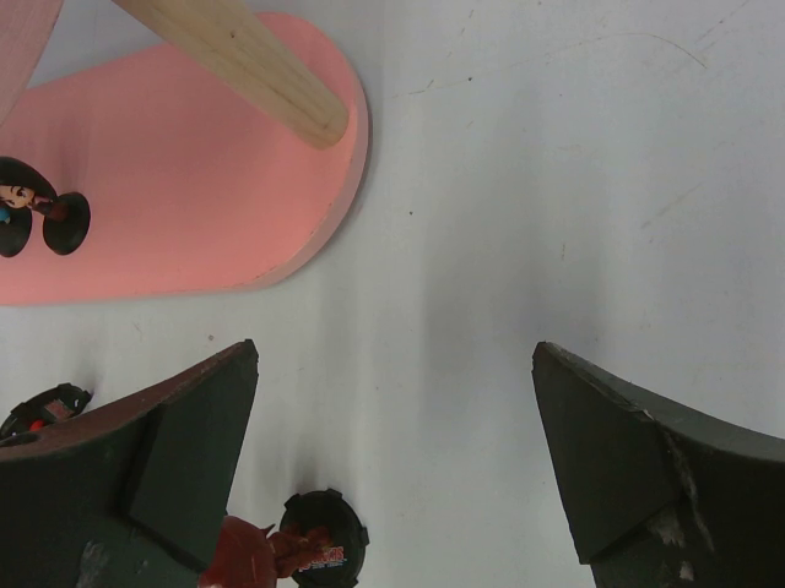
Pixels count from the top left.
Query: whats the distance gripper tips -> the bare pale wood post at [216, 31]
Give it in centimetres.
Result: roughly 13.7 centimeters
